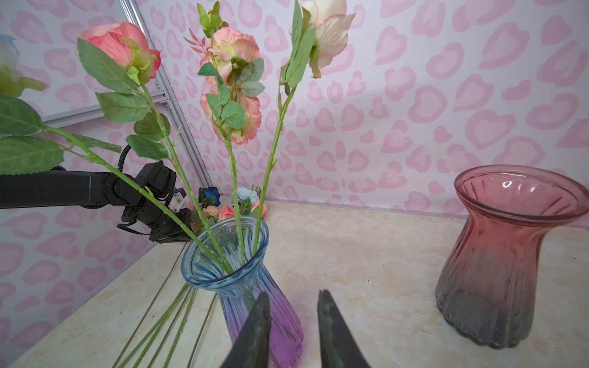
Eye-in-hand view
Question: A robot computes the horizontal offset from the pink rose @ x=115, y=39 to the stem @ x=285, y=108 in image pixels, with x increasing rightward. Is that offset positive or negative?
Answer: Positive

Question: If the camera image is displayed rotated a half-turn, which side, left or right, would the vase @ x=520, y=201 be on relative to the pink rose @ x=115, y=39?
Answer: Left

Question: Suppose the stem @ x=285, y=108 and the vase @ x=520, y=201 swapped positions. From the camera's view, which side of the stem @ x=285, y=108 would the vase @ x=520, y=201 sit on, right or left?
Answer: Left

